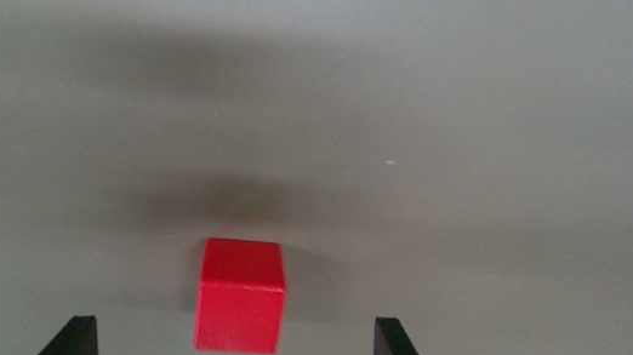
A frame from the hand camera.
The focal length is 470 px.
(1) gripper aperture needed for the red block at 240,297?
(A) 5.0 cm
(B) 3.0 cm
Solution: A
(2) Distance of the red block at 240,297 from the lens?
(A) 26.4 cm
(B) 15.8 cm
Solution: A
